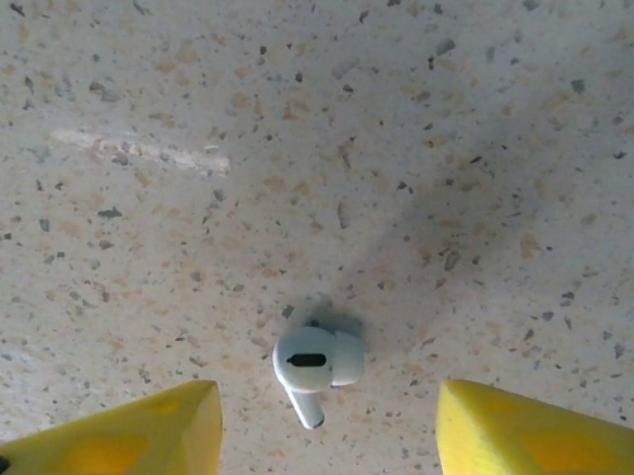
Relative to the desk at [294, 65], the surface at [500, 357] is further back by 0.028 m.
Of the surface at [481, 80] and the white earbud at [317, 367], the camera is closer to the surface at [481, 80].
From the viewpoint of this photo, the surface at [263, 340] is 0.128 m away.
